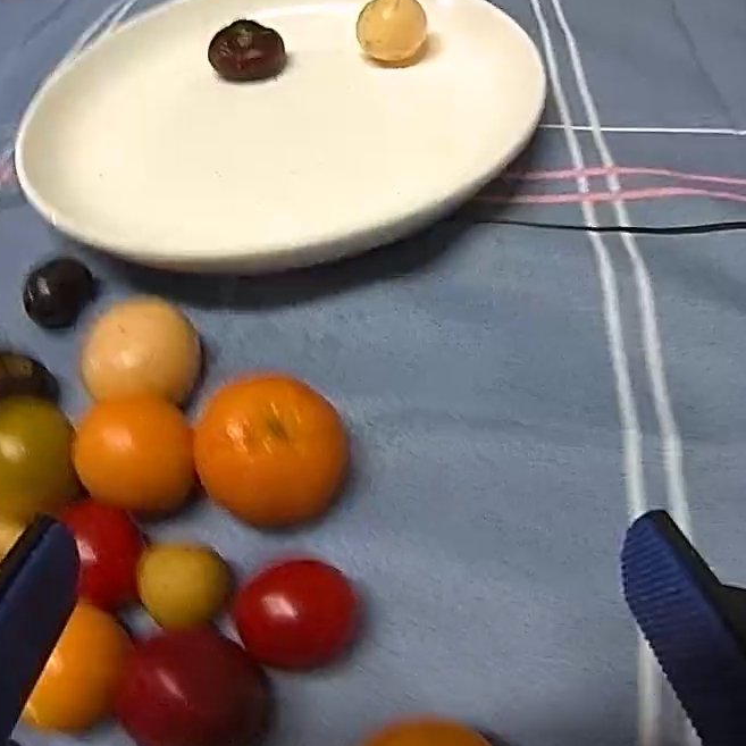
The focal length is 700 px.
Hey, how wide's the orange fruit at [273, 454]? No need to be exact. About 4 centimetres
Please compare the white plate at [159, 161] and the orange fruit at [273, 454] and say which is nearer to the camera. The orange fruit
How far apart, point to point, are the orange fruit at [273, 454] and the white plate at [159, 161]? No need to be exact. About 20 centimetres
